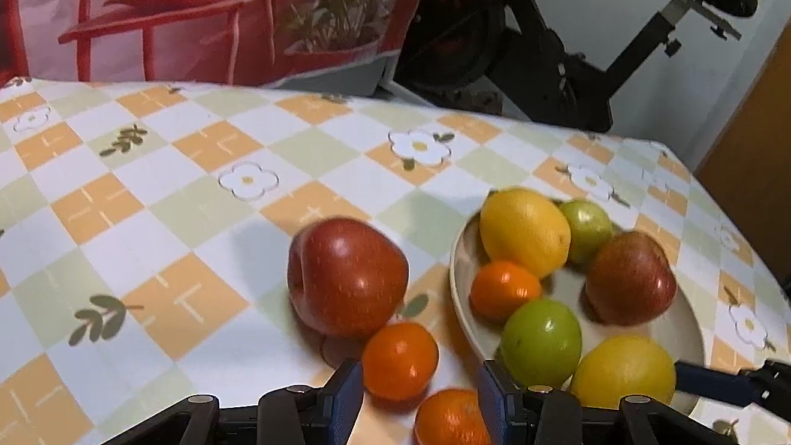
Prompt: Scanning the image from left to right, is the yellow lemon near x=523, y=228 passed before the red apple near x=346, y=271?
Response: No.

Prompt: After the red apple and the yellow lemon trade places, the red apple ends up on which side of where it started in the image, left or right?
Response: Right.

